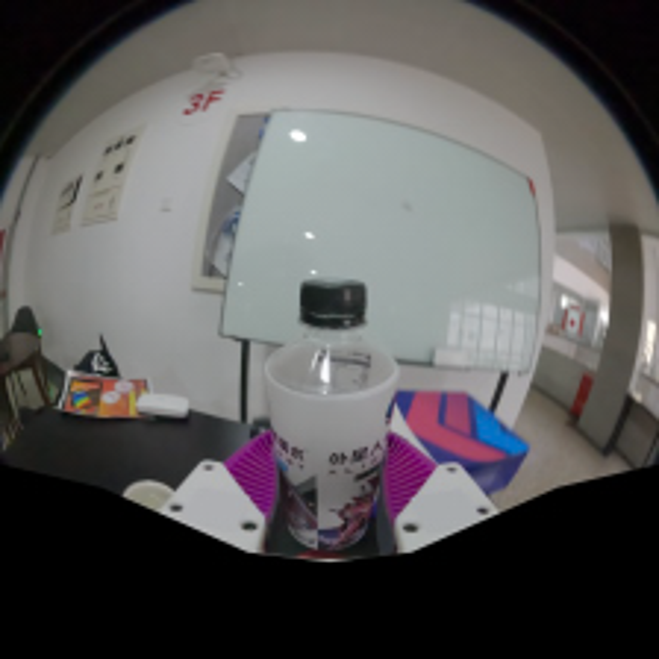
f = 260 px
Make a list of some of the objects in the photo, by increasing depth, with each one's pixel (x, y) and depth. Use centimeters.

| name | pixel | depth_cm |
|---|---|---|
| white paper cup | [154, 495] | 20.6 |
| white eraser | [151, 404] | 45.4 |
| colorful box | [445, 425] | 46.3 |
| glass whiteboard | [442, 236] | 78.7 |
| white eraser | [445, 357] | 80.4 |

